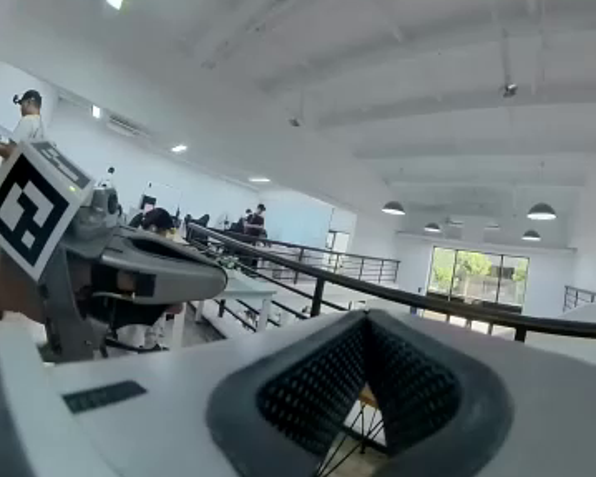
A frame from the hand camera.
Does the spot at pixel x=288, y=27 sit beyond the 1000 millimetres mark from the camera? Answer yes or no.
yes

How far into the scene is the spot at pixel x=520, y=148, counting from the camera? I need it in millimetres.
3259

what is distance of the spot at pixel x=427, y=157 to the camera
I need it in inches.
186.3

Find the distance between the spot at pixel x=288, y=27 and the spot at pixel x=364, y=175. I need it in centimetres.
399.5

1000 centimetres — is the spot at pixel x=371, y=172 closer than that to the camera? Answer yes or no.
yes

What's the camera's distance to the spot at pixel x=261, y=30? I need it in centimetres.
240.3

